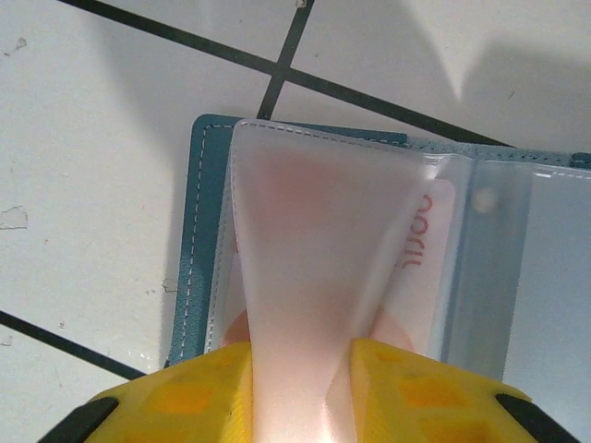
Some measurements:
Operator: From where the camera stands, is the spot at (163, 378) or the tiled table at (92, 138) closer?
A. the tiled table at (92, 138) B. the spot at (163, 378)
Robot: B.
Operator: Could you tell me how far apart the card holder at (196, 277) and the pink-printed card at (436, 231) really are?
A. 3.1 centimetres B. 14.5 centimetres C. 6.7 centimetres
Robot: C.
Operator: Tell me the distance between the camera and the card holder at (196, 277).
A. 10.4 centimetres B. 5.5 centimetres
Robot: A.
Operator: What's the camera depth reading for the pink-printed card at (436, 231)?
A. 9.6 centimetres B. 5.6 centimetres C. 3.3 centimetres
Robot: A.
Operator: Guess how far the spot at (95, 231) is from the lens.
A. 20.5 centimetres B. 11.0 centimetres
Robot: B.
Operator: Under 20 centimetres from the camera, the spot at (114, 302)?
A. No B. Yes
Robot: B.
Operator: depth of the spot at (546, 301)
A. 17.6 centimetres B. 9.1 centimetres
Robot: B.
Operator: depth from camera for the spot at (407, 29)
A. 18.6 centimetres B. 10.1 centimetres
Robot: B.
